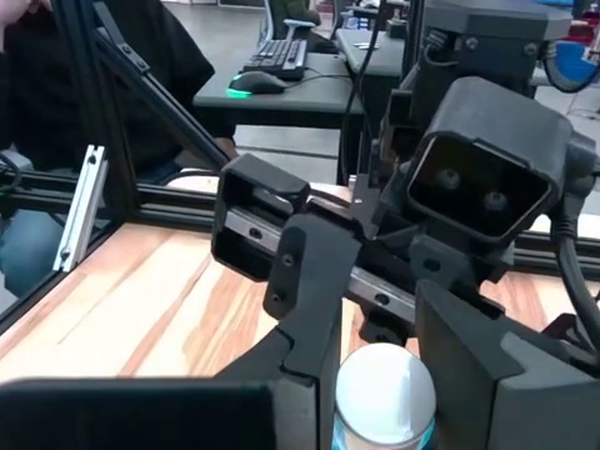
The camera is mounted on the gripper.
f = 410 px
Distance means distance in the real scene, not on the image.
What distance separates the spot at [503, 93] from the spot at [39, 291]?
Approximately 48.0 centimetres.

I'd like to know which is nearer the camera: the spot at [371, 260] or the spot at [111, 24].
It looks like the spot at [371, 260] is nearer.

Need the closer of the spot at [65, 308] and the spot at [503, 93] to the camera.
The spot at [503, 93] is in front.

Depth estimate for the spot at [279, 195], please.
Roughly 16.7 centimetres from the viewpoint.

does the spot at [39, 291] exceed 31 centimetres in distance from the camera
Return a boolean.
true

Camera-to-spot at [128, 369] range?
It's roughly 36.8 centimetres from the lens.

